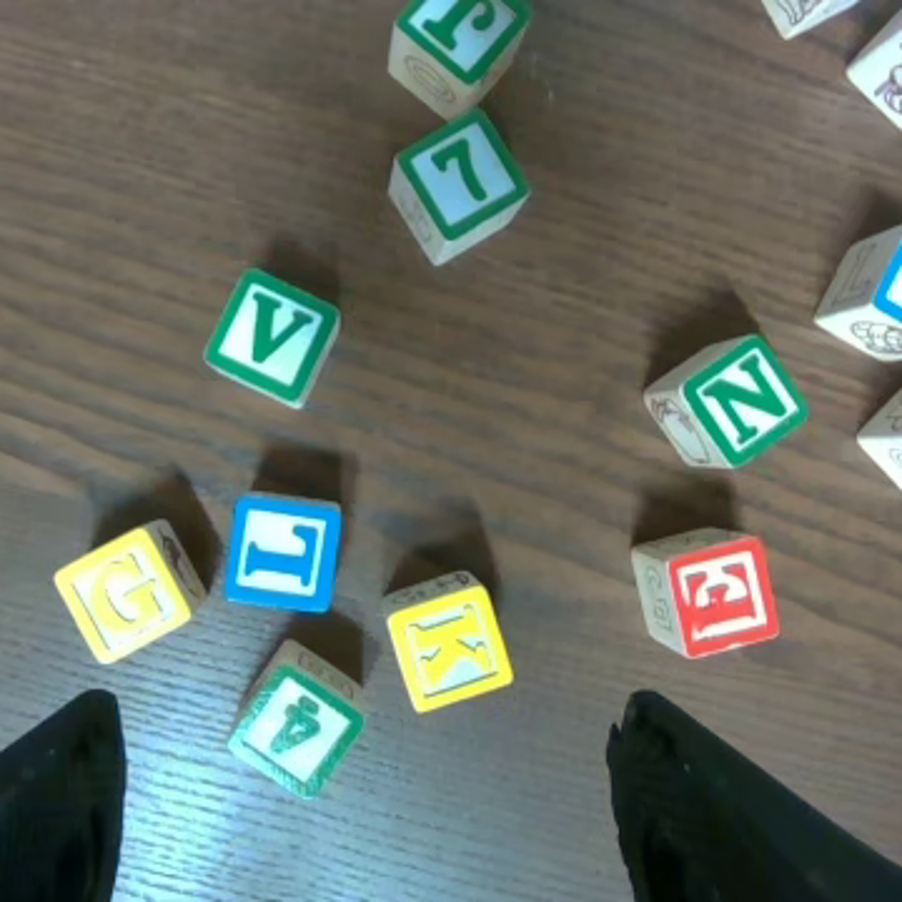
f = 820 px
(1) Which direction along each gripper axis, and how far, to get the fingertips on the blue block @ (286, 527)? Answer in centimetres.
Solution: 2.1 left / 4.9 down / 12.8 forward
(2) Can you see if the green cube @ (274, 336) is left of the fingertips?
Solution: yes
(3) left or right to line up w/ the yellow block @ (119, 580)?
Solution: left
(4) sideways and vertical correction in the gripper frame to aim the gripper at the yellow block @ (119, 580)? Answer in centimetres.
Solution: 6.8 left / 6.1 down
